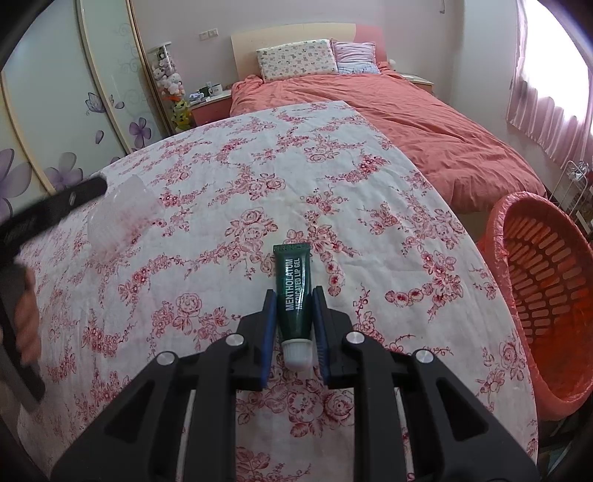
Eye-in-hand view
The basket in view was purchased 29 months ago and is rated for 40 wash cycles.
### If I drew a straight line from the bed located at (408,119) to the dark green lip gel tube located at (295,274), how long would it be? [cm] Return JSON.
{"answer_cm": 112.2}

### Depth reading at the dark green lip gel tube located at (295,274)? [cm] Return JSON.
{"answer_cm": 12.1}

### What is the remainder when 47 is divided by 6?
The remainder when 47 is divided by 6 is 5.

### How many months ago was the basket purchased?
29 months ago

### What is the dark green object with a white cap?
A small tube

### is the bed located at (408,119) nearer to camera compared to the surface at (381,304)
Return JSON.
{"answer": false}

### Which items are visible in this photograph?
The photograph shows a small tube, a floral cloth, a bed with pillows, a basket, a curtained window and a wardrobe with flower decorations.

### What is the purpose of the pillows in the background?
Pillows are normally used to support the head while a person rests or sleeps.

